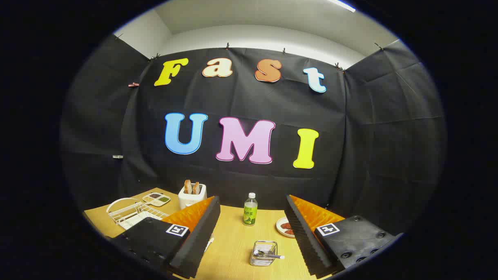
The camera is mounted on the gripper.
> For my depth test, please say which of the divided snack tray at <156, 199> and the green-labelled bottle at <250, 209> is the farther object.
The divided snack tray.
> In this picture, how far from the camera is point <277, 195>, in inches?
30.7in.
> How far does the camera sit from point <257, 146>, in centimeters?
79.5cm.
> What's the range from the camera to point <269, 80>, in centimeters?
84.7cm.
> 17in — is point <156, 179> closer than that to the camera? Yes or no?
No.
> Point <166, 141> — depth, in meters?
0.781m.
